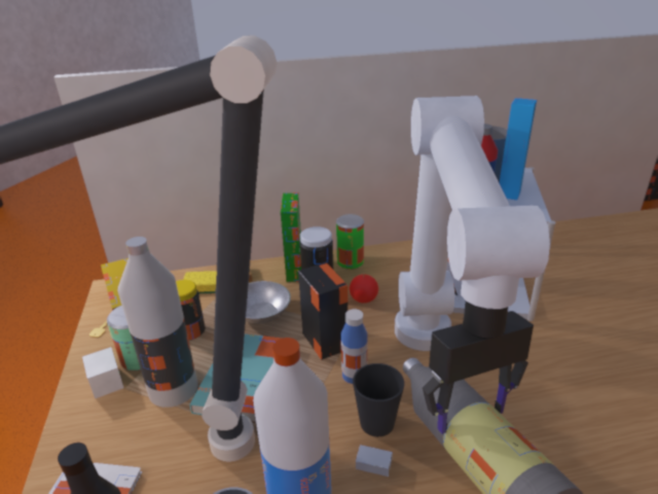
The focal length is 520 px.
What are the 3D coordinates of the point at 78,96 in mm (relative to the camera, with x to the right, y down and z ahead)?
(-590, -355, 1226)

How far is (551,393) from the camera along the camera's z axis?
36.05 inches

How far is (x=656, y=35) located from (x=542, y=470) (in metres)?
1.35

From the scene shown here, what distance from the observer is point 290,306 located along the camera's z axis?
1152mm

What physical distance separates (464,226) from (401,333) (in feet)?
1.61

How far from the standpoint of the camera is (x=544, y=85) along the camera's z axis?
144.7cm

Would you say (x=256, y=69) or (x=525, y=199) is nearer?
(x=256, y=69)

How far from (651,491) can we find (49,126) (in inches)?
36.69

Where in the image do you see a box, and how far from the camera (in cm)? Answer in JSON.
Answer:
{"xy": [516, 146], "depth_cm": 100.1}

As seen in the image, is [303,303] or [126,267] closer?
[126,267]

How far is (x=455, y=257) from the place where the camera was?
2.007 feet

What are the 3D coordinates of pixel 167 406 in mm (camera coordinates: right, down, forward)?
(-283, 278, 911)

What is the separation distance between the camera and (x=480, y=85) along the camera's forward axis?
1410 mm

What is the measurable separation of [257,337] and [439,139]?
534 mm

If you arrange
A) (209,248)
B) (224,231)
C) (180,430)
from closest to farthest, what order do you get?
(224,231), (180,430), (209,248)

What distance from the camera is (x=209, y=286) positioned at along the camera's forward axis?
1189 mm

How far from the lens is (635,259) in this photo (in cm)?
127.1

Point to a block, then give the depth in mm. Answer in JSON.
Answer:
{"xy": [373, 460], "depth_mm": 788}

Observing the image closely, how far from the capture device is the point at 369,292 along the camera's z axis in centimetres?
112.0

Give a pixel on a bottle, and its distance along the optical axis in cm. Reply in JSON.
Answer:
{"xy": [486, 442], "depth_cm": 65.1}
